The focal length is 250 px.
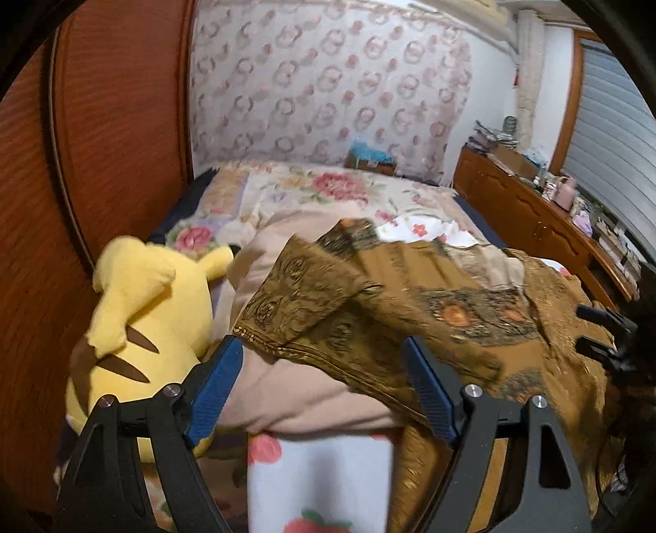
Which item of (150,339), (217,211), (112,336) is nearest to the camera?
(112,336)

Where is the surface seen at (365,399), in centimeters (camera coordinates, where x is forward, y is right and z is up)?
(16.0, 3.1, -8.6)

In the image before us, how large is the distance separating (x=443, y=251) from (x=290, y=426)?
0.305 metres

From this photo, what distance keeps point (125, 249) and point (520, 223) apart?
1944mm

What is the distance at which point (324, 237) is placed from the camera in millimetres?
258

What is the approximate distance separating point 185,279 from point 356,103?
185.7 centimetres

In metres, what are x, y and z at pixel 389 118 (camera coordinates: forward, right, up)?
(1.681, 0.542, 1.245)

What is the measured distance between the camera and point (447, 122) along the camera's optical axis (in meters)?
1.659

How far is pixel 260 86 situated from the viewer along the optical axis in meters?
1.454

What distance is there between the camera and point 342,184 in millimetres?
1154

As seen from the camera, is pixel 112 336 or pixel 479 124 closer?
pixel 112 336

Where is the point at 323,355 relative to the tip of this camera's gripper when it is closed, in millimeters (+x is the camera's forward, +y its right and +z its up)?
(40, 2, -20)

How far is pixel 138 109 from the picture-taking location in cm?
51.1

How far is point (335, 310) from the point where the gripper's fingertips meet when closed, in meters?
0.045

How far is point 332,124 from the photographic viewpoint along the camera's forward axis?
5.605 ft

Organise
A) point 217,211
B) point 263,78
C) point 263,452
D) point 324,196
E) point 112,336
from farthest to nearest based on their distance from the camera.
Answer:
point 263,78, point 324,196, point 217,211, point 112,336, point 263,452

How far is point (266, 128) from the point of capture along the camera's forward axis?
1683 mm

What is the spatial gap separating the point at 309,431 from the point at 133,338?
11.11 inches

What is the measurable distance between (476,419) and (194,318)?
0.429 meters

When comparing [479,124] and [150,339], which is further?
[479,124]

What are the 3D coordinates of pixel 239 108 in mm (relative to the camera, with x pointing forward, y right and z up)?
(1549, -620, 1270)

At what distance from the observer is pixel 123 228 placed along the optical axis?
1.928 feet

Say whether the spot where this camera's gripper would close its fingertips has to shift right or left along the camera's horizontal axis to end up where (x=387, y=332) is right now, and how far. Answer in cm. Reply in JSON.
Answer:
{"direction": "right", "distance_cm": 4.4}

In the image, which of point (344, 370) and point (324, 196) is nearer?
point (344, 370)

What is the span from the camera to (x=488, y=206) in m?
1.609

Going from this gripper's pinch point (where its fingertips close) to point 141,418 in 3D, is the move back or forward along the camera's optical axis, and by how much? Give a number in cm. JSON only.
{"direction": "back", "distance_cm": 7.6}

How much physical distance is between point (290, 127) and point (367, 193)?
3.423ft
